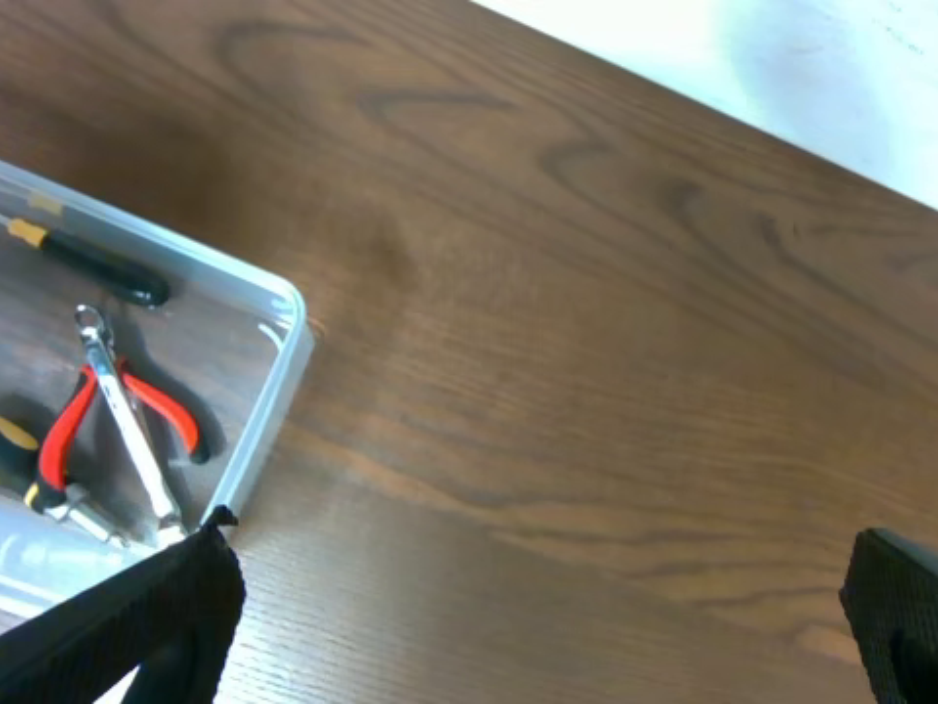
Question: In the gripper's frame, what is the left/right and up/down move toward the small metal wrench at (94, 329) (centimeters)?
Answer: 27.2 centimeters left, then 7.7 centimeters down

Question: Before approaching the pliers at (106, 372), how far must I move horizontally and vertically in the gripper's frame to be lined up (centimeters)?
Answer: 26.1 centimeters left, then 9.9 centimeters down

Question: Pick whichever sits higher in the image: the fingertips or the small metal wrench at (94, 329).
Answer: the small metal wrench at (94, 329)

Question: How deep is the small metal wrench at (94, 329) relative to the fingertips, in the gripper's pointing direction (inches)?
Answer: 11.0 inches

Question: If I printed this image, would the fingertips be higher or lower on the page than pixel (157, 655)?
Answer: higher

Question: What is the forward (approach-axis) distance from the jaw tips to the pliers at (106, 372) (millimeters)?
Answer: 265 millimeters

